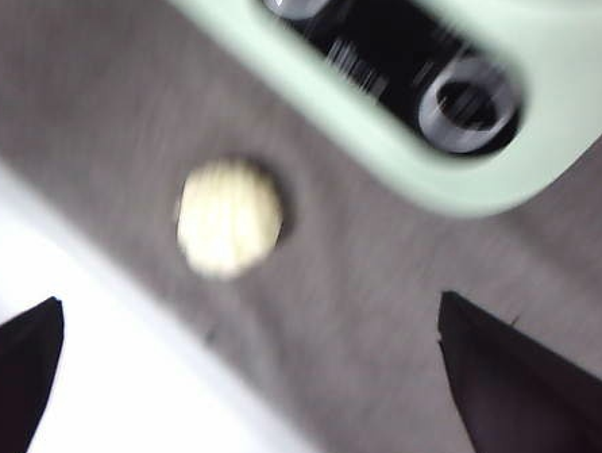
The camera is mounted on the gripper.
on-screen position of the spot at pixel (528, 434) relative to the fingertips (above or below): below
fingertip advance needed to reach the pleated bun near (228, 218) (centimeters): 16.7
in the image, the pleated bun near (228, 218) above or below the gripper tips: above
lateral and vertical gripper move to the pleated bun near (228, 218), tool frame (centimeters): 1.2 to the left; 5.9 down
